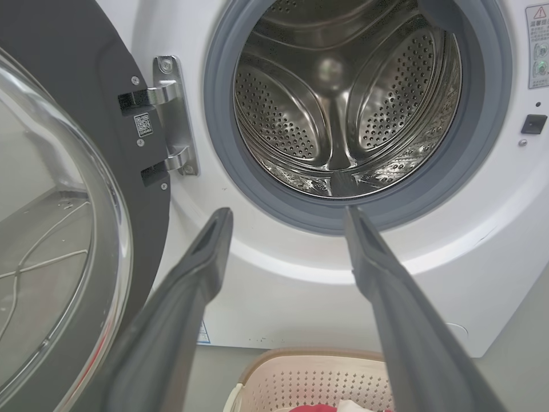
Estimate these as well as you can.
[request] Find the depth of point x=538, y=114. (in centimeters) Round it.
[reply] Somewhere near 29 cm.
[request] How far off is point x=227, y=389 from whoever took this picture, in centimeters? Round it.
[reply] Close to 54 cm.
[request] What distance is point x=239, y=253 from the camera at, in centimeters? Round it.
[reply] Looks like 43 cm.
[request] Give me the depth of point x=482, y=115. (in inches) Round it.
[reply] The camera is 12 in from point x=482, y=115.
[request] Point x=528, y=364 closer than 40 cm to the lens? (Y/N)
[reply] N
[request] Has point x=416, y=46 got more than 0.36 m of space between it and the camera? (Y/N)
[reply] Y
